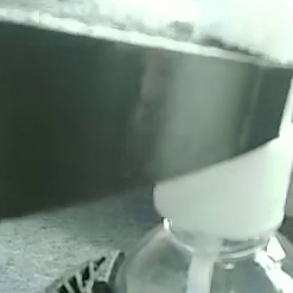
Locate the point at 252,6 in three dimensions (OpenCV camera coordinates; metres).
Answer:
(0.018, -0.024, 0.092)

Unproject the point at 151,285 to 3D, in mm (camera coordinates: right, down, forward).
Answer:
(1, 27, 104)

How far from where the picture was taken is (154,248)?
4.26 inches

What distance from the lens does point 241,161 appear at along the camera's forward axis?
0.293 feet

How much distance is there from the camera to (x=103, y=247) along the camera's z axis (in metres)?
0.45

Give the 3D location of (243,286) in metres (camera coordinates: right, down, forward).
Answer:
(0.018, 0.027, 0.100)

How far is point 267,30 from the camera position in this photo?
0.304ft

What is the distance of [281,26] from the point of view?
9.2cm

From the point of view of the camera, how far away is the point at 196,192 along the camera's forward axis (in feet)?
0.31

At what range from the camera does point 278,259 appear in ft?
0.34

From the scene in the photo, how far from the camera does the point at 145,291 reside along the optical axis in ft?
0.34

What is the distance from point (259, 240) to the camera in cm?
10.3
